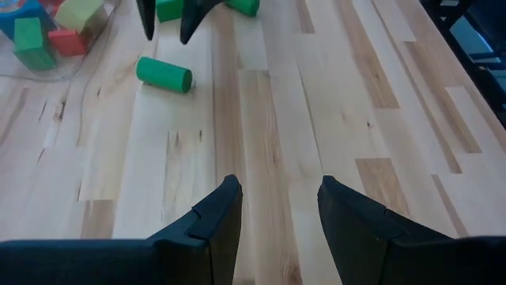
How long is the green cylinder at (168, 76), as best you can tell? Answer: 0.067 m
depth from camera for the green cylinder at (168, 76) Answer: 0.306 m
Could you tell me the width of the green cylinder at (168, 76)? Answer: 0.030 m
